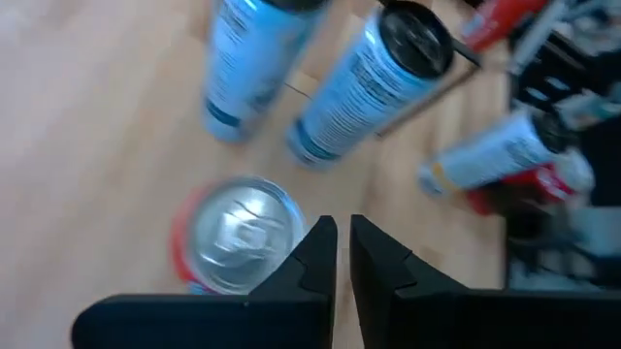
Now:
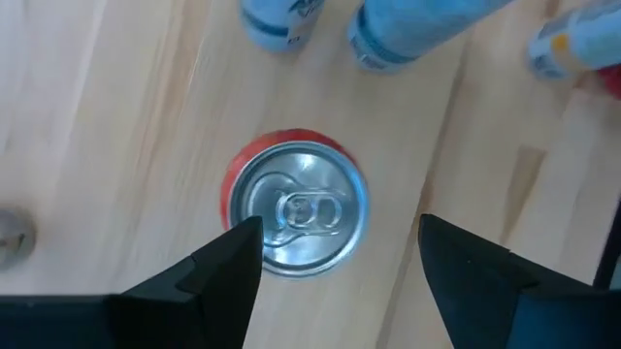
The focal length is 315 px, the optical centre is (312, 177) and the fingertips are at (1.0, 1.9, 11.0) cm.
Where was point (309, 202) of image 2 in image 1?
[258, 227]
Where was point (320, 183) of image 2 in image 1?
[268, 214]
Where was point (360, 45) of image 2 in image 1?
[297, 145]
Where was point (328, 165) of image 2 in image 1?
[274, 201]
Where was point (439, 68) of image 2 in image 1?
[355, 173]
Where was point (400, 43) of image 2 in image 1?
[327, 139]
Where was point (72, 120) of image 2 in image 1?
out of view
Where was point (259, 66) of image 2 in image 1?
[209, 150]
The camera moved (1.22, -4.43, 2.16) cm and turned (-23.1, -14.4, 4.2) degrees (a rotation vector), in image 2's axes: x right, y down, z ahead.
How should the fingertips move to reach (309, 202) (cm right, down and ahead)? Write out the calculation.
In image 1: (258, 227)
Lens distortion: small
Without the rotation = (258, 227) rotated by (23.1, 14.4, -4.2) degrees = (338, 98)
Disparity in y = 98 - 202 = -104 px
Pixels from centre = 98 - 177 = -79 px
Depth = (focal length × move down - pixels from centre × move ahead) / disparity = (315 × (-4.43) - (-79) × 2.16) / (-104) = (-1395.45 - (-170.64)) / (-104) = -1224.81 / (-104) = 11.8 cm
Right of the camera = (x - centre x) × depth / focal length = (309 - 312) × 11.8 / 315 = -0.1 cm
Down from the camera = (y - centre y) × depth / focal length = (202 - 177) × 11.8 / 315 = 0.9 cm
From the fingertips = (right, down, depth) - fingertips = (-0.1, 0.9, 11.8) - (1.0, 1.9, 11.0) = (-1.1, -1.0, 0.8) cm
Between the fingers? maybe
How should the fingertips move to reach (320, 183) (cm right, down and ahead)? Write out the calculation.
In image 1: (268, 214)
Lens distortion: small
Without the rotation = (268, 214) rotated by (23.1, 14.4, -4.2) degrees = (347, 84)
Disparity in y = 84 - 183 = -99 px
Pixels from centre = 84 - 177 = -93 px
Depth = (focal length × move down - pixels from centre × move ahead) / disparity = (315 × (-4.43) - (-93) × 2.16) / (-99) = (-1395.45 - (-200.88)) / (-99) = -1194.57 / (-99) = 12.1 cm
Right of the camera = (x - centre x) × depth / focal length = (320 - 312) × 12.1 / 315 = 0.3 cm
Down from the camera = (y - centre y) × depth / focal length = (183 - 177) × 12.1 / 315 = 0.2 cm
From the fingertips = (right, down, depth) - fingertips = (0.3, 0.2, 12.1) - (1.0, 1.9, 11.0) = (-0.7, -1.7, 1.1) cm
Between the fingers? no
